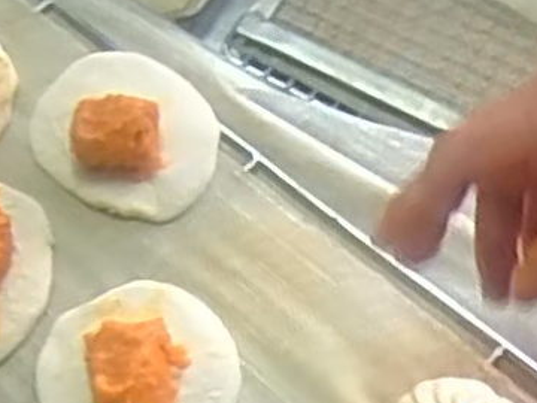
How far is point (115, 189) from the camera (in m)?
0.48
